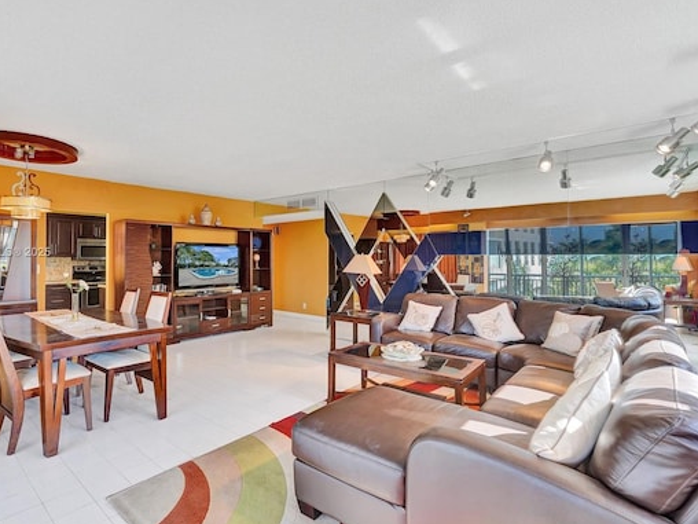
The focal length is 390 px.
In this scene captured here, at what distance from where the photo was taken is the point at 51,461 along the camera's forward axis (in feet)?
7.81

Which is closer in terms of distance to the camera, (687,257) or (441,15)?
(441,15)

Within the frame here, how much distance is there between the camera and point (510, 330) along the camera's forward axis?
4.17 metres

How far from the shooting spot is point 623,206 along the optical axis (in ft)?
14.6

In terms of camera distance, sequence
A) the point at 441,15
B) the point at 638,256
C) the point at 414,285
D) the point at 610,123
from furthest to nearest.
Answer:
the point at 414,285, the point at 638,256, the point at 610,123, the point at 441,15

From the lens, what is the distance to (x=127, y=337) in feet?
9.53

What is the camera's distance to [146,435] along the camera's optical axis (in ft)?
9.14

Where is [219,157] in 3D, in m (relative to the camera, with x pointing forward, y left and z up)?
(4.28, 1.48, 1.18)

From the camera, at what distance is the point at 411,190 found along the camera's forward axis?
5659 millimetres

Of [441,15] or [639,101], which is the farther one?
[639,101]

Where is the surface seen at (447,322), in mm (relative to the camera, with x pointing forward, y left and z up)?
(4595, -1096, -683)

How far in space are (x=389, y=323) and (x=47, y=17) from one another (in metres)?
3.98

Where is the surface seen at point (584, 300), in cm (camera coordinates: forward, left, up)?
(452, -254, -41)

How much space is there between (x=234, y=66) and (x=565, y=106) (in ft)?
8.12

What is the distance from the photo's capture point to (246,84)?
8.25 feet

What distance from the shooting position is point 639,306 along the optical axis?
4.07 metres

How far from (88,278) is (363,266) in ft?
12.8

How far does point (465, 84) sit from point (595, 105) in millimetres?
1165

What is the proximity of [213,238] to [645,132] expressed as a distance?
6.05 meters

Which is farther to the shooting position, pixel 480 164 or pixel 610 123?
pixel 480 164

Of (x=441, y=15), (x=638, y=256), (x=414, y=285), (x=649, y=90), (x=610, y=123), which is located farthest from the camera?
(x=414, y=285)

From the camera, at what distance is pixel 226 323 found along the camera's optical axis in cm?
642

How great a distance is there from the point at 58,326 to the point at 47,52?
2134mm
